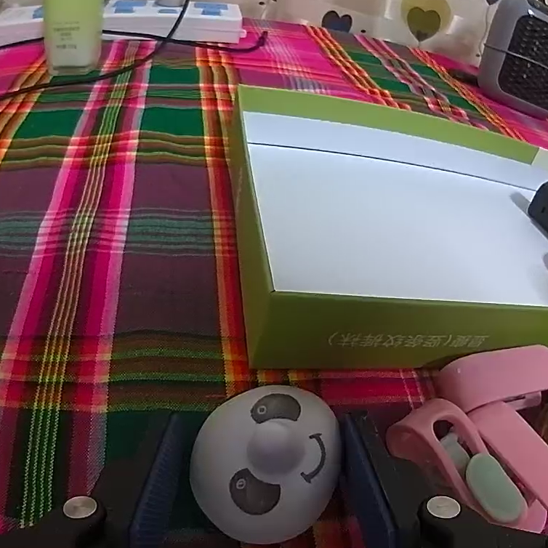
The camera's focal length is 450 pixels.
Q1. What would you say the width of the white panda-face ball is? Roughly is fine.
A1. approximately 37mm

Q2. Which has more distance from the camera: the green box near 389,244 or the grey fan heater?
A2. the grey fan heater

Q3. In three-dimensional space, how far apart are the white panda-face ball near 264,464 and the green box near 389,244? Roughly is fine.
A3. approximately 129mm

